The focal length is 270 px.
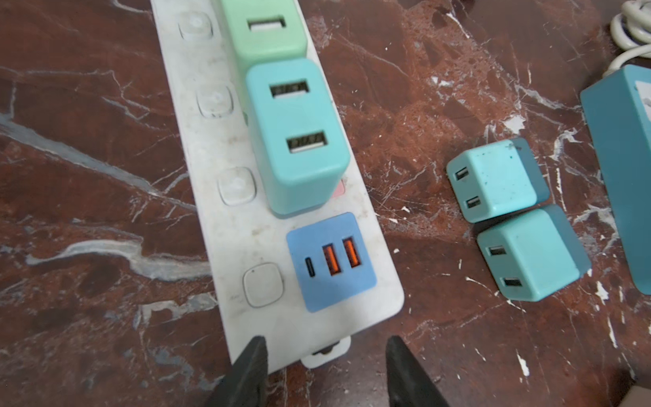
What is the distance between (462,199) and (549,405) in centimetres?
12.1

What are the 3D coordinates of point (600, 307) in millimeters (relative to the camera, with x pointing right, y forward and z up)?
(185, 180, -65)

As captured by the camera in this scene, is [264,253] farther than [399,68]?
No

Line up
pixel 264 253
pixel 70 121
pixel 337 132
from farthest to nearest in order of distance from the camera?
pixel 70 121, pixel 264 253, pixel 337 132

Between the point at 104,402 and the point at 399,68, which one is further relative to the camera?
the point at 399,68

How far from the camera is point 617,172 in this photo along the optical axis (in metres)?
0.201

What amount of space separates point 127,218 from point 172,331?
5.8 cm

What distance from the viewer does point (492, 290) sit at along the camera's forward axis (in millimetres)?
167

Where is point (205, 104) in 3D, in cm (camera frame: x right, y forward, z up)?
(-5.5, 12.2, 4.3)

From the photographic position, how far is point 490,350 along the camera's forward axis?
157mm

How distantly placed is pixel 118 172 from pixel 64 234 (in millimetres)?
35

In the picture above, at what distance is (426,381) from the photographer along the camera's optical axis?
7.3cm

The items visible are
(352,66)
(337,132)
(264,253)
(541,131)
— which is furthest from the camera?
(541,131)

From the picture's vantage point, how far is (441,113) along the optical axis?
0.194 m

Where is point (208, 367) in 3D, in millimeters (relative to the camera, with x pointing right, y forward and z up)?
(-55, 126, -72)

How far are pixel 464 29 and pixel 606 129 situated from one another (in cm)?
13.4

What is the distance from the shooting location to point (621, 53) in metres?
0.260

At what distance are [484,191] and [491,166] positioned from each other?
0.016m

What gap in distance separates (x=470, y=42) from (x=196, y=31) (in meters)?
0.210

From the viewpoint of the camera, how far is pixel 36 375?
0.114 metres

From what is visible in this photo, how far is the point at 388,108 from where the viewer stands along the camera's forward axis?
0.186 meters

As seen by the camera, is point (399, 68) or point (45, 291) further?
point (399, 68)

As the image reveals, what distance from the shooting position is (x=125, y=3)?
165 millimetres
